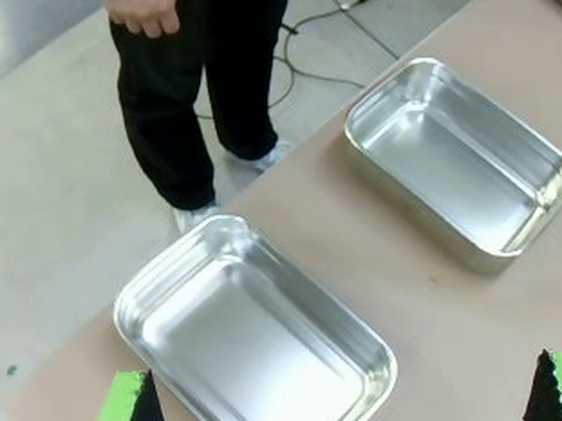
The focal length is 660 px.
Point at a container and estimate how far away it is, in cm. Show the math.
Location: (470, 170)
Endpoints: (376, 86), (539, 232)
Size in pixels = √((539 − 376)² + (232 − 86)²) = 219 px
Physical size ≈ 19.0 cm
Depth = focal length × physical size / size in pixels = 660 × 19.0 / 219 = 57.3 cm
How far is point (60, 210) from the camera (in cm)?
154.3
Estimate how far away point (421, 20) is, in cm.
188.8
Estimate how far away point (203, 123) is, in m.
1.664
